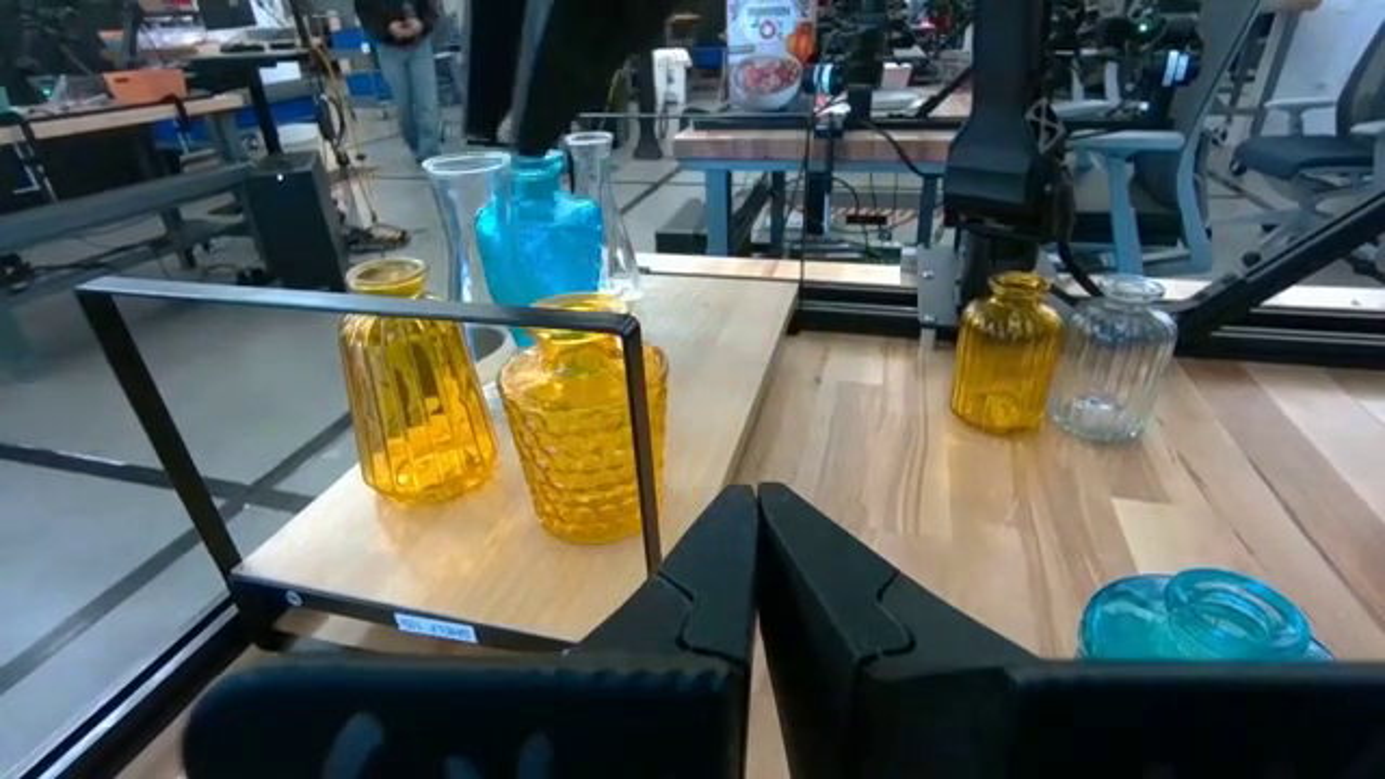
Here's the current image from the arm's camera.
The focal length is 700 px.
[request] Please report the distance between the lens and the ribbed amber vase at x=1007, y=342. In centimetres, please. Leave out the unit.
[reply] 44.1
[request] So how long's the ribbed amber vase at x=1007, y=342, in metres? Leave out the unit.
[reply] 0.103
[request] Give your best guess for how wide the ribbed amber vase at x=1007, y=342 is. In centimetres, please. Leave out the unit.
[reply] 5.9
